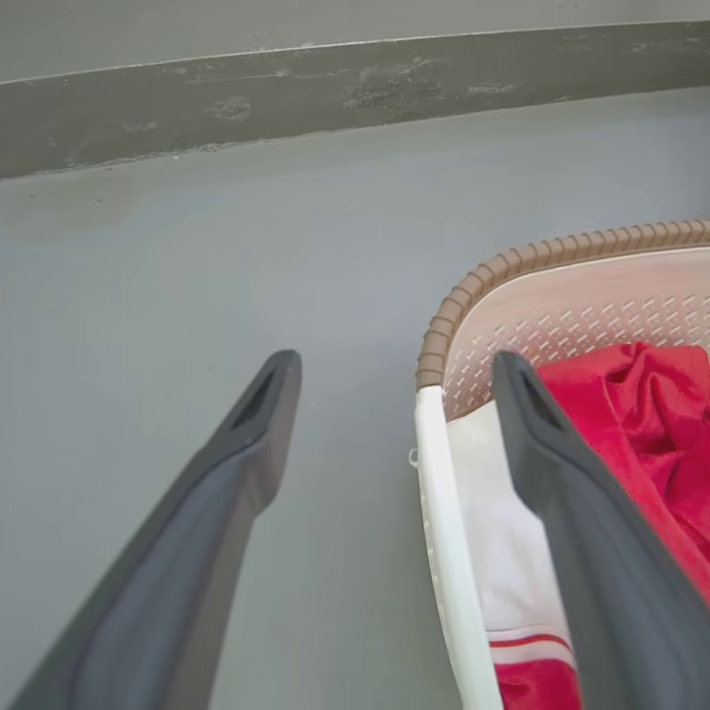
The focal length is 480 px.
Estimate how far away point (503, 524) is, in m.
0.21
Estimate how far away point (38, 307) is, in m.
0.32
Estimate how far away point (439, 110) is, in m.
0.42
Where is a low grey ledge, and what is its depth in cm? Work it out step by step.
Location: (243, 109)
Edges: (292, 49), (304, 133)
Apparent size = √((304 - 292)² + (133 - 49)²) = 85 px
True size ≈ 6.7 cm
Depth = focal length · true size / apparent size = 480 · 6.7 / 85 = 37.8 cm
